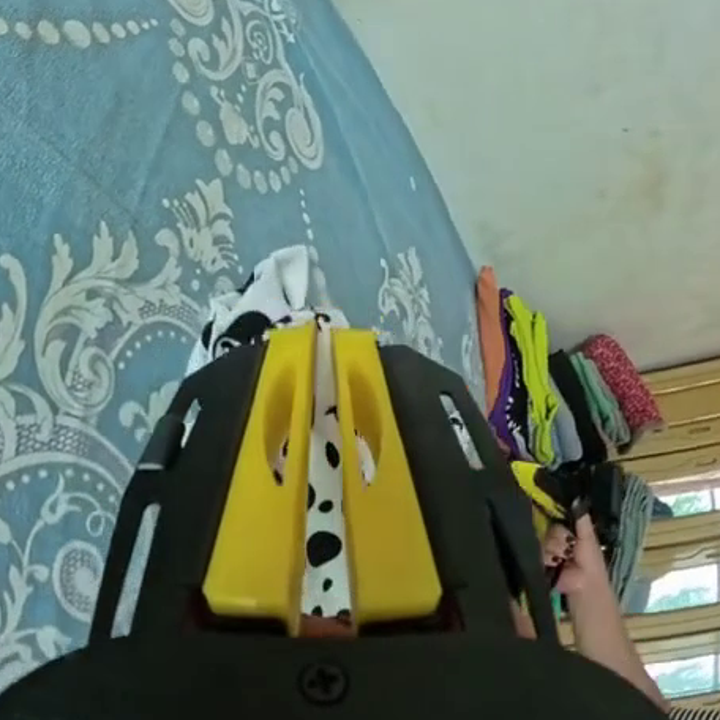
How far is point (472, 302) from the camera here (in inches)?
49.84

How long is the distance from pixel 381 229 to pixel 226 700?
680 millimetres

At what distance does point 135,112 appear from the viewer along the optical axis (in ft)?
0.880

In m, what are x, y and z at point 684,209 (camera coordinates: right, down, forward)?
(1.009, -0.450, 1.125)

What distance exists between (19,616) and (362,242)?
55.9 centimetres

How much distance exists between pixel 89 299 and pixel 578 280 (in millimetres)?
1605

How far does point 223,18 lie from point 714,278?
1.864m

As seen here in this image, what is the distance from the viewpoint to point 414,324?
75.7 centimetres

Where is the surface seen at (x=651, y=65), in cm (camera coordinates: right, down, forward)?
(65.9, -63.5, 73.5)

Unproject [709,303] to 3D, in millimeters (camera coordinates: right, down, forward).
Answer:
(1517, -229, 1586)

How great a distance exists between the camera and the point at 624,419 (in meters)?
1.605

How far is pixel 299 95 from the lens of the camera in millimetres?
501

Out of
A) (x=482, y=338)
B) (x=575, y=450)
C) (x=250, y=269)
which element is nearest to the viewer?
(x=250, y=269)

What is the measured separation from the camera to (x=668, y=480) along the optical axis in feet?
6.202

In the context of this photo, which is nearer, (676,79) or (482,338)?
(676,79)

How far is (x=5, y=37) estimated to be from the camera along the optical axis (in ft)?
0.552

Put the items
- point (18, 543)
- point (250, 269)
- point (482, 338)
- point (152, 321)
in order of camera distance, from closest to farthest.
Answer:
point (18, 543) → point (152, 321) → point (250, 269) → point (482, 338)

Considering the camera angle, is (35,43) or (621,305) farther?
(621,305)

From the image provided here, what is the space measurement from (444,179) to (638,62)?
563 mm

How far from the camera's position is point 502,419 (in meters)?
1.193

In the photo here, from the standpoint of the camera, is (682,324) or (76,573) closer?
(76,573)

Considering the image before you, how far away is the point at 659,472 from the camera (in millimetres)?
1927

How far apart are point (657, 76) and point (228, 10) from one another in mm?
936
